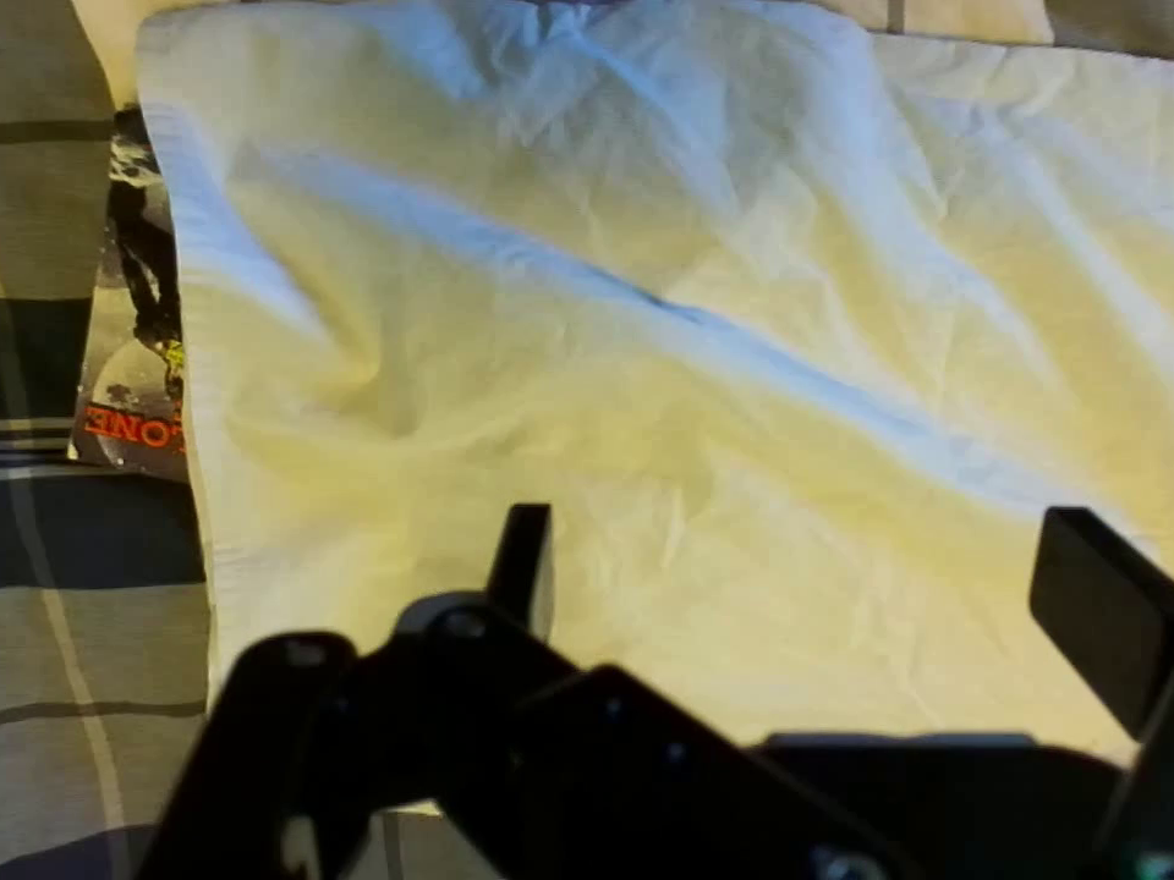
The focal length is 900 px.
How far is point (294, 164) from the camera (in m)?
0.41
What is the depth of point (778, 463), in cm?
42.6
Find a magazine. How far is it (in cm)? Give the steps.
Location: (129, 355)
Edges: (114, 117), (128, 472)
Size in pixels = √((128 - 114)² + (472 - 117)²) = 355 px
Physical size ≈ 16.8 cm
Distance from the camera = focal length · physical size / size in pixels = 900 · 16.8 / 355 = 42.6 cm
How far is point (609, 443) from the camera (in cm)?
42.2
